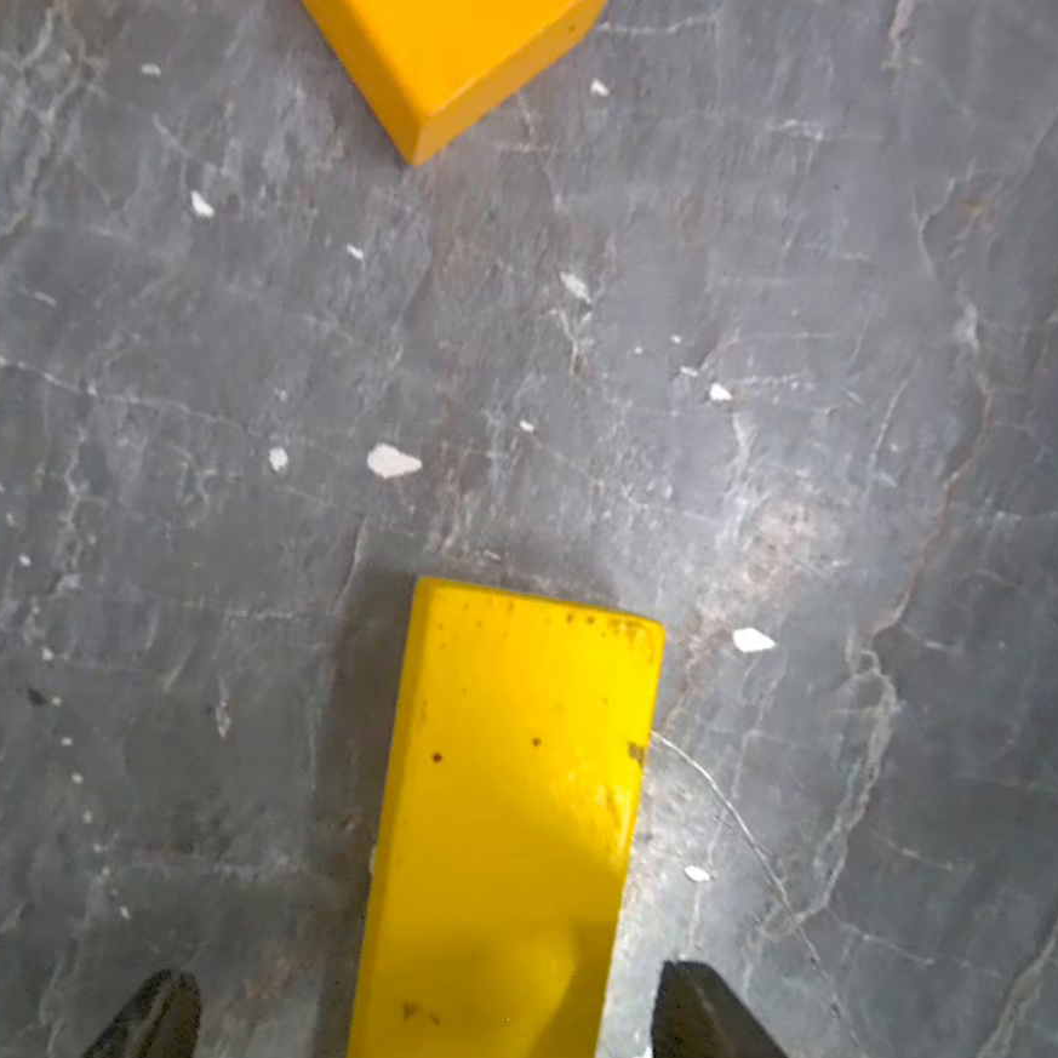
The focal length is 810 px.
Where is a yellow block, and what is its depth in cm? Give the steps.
Pixel: (525, 679)
Edges: (362, 951), (604, 987)
Span in the image = sqrt((604 - 362)^2 + (987 - 951)^2) = 245 px
True span: about 2.9 cm
Distance = focal length * true span / span in the image = 810 * 2.9 / 245 = 9.6 cm
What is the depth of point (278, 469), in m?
0.10
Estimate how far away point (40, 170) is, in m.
0.09
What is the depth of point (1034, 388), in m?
0.12
